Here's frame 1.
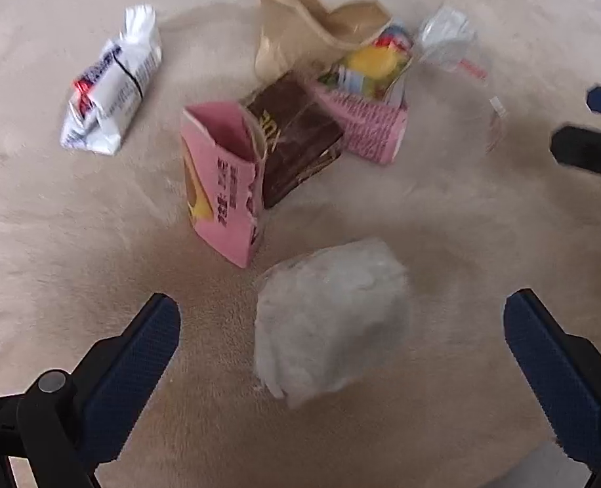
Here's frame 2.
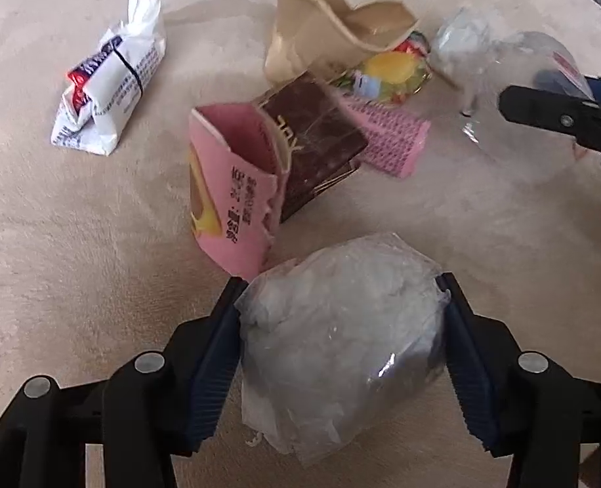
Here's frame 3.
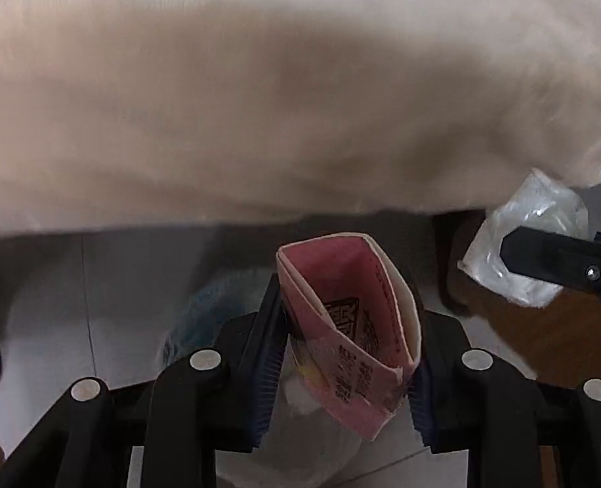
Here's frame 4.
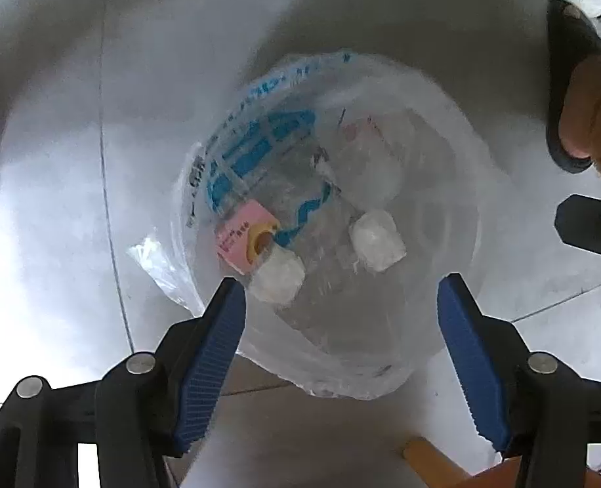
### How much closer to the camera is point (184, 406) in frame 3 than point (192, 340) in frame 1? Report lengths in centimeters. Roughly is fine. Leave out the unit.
9

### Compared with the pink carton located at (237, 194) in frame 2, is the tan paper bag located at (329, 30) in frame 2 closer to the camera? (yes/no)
no

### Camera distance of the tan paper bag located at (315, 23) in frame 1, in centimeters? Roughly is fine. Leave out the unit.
18

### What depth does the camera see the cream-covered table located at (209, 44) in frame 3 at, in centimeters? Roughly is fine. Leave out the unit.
15

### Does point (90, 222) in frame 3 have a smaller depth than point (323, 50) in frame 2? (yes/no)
no

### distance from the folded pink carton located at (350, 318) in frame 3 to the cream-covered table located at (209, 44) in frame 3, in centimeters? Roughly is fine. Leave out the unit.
12

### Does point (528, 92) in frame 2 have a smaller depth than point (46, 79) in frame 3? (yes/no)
no

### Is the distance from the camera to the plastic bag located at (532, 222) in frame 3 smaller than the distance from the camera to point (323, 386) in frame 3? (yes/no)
no

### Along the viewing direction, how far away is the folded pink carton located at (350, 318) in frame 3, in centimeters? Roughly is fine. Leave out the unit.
10

